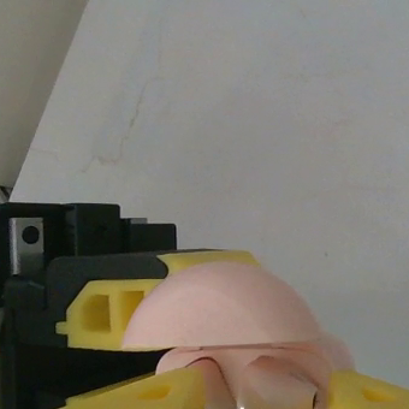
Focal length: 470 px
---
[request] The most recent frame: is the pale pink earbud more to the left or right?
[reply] Right
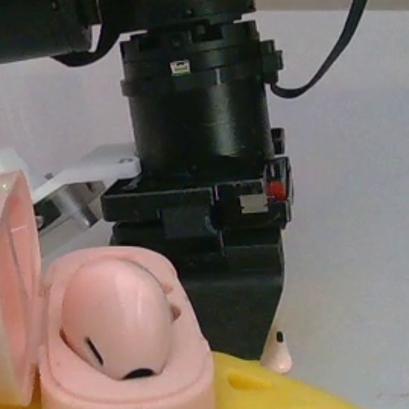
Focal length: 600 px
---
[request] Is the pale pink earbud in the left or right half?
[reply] Left
